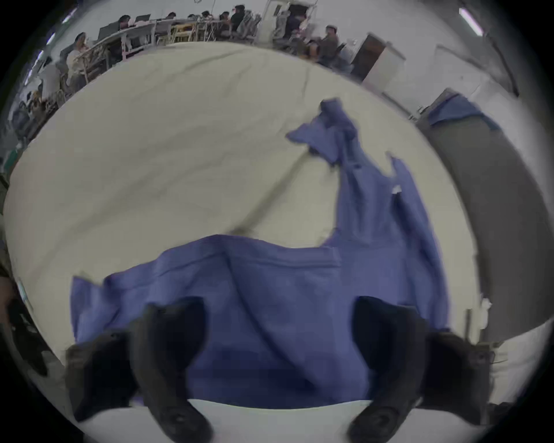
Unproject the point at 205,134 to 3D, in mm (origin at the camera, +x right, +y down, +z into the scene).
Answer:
(-91, -112, 179)

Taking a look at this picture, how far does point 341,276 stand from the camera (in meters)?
0.151

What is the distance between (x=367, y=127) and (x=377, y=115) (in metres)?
0.233

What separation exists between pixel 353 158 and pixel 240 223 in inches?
7.91

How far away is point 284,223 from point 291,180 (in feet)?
0.180

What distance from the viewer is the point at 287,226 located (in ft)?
0.517

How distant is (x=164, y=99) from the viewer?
19.4 centimetres

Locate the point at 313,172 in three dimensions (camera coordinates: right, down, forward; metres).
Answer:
(0.045, -0.063, 0.197)

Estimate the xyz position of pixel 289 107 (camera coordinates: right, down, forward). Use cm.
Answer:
(2.3, -21.6, 26.1)

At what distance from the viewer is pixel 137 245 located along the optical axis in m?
0.108

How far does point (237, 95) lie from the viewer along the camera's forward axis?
239 millimetres

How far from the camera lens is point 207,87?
0.765 ft

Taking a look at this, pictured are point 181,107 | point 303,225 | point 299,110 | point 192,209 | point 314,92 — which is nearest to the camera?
point 192,209

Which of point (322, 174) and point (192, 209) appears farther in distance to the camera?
point (322, 174)

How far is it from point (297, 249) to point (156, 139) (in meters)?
0.218

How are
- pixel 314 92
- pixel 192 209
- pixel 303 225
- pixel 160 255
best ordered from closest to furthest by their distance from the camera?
1. pixel 160 255
2. pixel 192 209
3. pixel 303 225
4. pixel 314 92

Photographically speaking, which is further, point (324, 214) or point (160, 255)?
point (324, 214)

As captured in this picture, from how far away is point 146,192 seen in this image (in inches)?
5.07

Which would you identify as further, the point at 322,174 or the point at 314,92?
the point at 314,92

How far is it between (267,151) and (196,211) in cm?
11.2

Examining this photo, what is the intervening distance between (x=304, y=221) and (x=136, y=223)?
0.540 feet

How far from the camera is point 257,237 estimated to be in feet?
0.475

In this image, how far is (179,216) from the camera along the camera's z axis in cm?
13.0
